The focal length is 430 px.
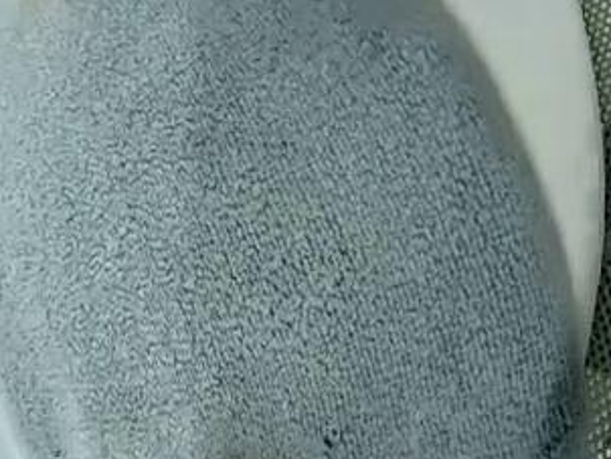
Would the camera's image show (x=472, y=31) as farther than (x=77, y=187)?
No

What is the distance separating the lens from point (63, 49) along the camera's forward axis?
123 mm

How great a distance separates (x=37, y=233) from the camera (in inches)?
4.90

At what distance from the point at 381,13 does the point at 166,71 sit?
6.1 centimetres

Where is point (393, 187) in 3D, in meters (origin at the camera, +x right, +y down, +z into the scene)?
(0.020, -0.010, 0.096)

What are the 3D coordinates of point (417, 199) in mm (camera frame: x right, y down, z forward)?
(26, -7, 95)

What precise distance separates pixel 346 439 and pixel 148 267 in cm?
7.0

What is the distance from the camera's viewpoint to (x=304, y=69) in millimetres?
102

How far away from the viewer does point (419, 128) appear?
9.5cm

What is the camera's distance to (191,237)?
10.9cm

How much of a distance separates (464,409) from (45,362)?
0.133m

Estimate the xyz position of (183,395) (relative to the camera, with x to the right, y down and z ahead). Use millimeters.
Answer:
(-33, 46, 109)

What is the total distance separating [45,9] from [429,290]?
16.2cm

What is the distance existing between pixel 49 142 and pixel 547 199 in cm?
14.7

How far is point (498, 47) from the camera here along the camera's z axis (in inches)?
3.58

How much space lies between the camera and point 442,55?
0.309 ft

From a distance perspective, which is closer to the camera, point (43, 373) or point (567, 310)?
point (567, 310)

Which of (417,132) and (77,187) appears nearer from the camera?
(417,132)

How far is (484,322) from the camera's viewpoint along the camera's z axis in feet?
0.292

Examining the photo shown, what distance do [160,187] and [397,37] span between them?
0.242ft

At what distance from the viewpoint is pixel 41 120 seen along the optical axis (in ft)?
0.410
